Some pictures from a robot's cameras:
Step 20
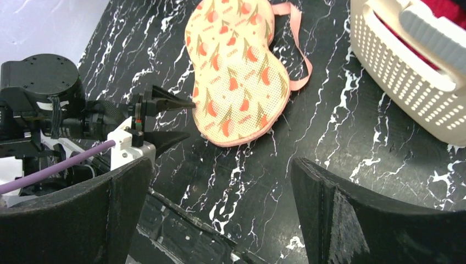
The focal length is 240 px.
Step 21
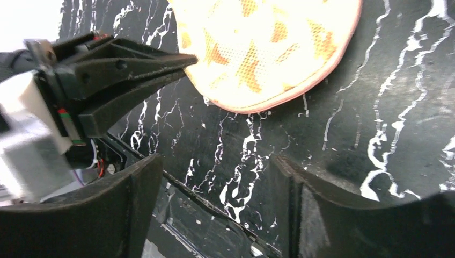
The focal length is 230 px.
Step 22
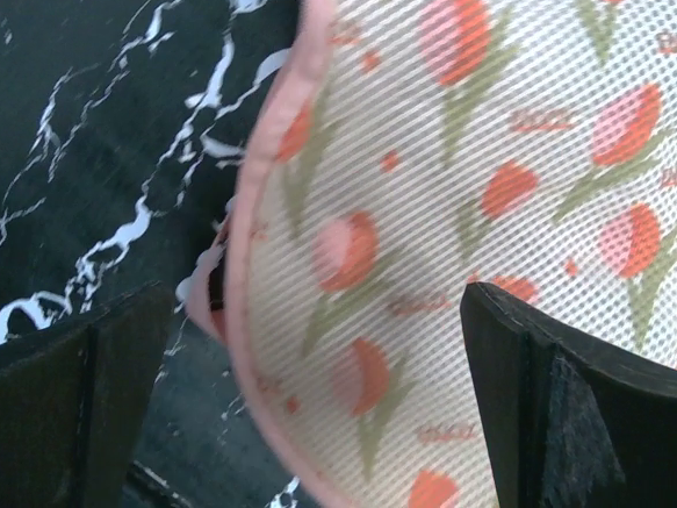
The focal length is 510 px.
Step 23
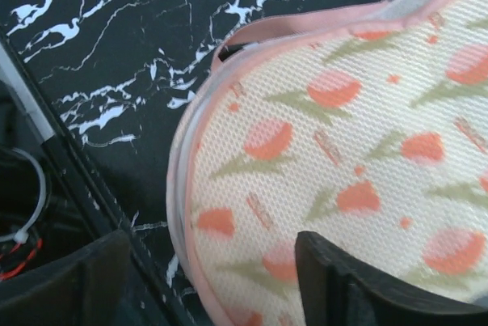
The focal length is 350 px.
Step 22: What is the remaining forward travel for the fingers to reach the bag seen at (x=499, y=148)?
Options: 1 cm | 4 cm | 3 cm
4 cm

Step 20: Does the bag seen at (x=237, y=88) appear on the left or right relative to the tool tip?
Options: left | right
right

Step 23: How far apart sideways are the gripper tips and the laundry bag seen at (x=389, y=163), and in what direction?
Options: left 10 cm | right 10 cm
right 10 cm

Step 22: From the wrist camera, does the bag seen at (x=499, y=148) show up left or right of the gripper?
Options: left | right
right

